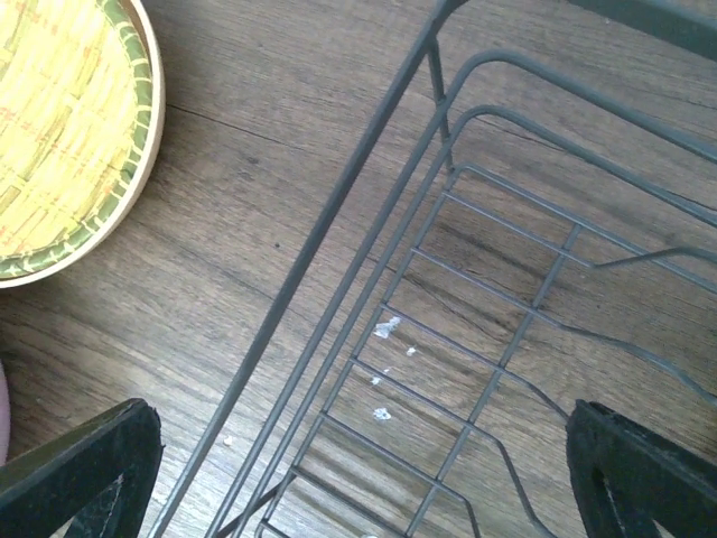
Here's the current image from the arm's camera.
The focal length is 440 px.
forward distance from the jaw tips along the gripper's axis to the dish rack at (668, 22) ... 1.9 inches
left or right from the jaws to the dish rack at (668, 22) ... Right
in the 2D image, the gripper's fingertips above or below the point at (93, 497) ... Above
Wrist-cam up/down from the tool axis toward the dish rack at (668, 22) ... Up
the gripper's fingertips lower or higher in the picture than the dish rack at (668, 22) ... Lower
